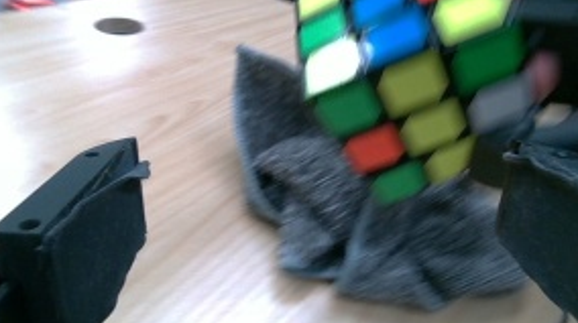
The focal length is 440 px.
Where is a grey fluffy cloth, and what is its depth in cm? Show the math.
Position in the image: (412, 252)
Edge pixels: (236, 133), (483, 294)
Span in the image = √((483 - 236)² + (294 - 133)²) = 295 px
Physical span ≈ 16.2 cm
Depth = focal length × physical span / span in the image = 440 × 16.2 / 295 = 24.2 cm
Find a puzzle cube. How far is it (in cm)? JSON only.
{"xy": [412, 47], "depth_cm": 15.0}
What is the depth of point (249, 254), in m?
0.23
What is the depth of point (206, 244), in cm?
23.6
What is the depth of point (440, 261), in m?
0.23
